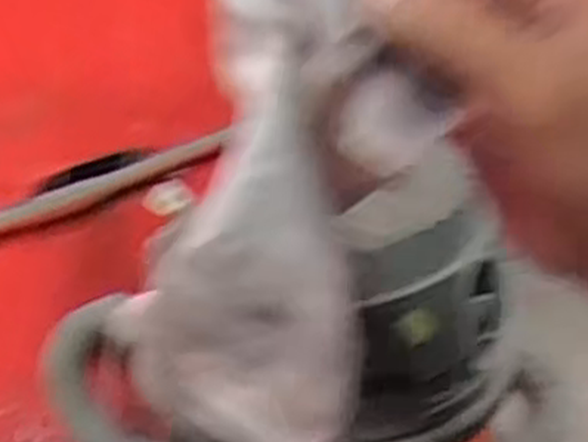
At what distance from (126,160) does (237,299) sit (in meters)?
0.566

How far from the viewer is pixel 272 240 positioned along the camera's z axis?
0.397 meters

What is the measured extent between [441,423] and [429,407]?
0.019 meters

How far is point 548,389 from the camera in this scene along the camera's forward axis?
3.730ft

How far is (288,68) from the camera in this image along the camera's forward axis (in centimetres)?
30.9

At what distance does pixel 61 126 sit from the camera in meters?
1.037

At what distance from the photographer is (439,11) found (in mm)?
304

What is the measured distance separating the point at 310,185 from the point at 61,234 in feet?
2.093

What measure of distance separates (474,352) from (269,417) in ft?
0.817

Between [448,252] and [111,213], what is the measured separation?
0.391 metres

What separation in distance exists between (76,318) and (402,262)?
1.389 ft

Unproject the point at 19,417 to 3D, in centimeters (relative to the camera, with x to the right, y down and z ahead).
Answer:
(-29.5, 21.1, 103.9)

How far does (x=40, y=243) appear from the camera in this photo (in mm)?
960

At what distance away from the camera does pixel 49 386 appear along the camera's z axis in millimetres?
1031

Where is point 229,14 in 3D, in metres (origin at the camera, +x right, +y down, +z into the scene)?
(-0.022, -0.071, 0.343)

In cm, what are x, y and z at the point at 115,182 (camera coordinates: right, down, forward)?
(-17.5, -3.7, 96.3)

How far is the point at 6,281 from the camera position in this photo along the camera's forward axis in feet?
3.185

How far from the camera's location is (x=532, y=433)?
3.651 ft
